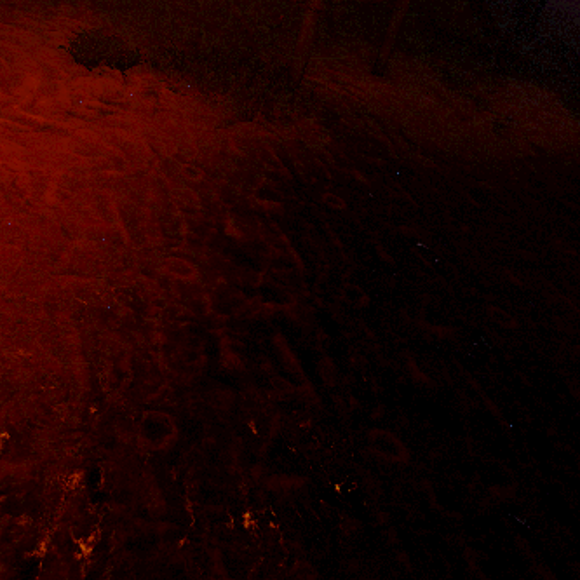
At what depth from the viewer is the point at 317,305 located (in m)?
3.09

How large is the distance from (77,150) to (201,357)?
1815 mm

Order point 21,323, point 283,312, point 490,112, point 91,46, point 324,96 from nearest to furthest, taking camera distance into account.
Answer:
1. point 21,323
2. point 283,312
3. point 91,46
4. point 324,96
5. point 490,112

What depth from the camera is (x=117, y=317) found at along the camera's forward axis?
8.78 feet

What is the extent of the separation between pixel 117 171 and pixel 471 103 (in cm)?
462

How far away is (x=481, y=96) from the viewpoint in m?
6.82

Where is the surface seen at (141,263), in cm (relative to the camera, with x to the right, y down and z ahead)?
(-76, -14, 300)

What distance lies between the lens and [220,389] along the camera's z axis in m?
2.52

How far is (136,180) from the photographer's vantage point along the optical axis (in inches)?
139

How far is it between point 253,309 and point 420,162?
264cm

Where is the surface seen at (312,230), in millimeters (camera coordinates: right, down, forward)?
(159, -393, 3617)

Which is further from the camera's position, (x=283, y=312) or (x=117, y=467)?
(x=283, y=312)

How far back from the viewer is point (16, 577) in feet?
5.98

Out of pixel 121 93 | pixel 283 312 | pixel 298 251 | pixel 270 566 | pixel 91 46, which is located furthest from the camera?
pixel 91 46

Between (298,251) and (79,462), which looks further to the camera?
(298,251)

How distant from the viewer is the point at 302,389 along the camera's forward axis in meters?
2.61

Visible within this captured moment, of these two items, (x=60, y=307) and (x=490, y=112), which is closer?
(x=60, y=307)

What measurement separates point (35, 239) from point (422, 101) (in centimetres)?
454

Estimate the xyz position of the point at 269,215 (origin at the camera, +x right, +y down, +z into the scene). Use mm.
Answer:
(-123, -494, 3631)

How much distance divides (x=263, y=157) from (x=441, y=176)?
1.64m

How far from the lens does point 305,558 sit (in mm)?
2062

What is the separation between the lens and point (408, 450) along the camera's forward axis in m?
2.50

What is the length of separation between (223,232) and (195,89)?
189 cm
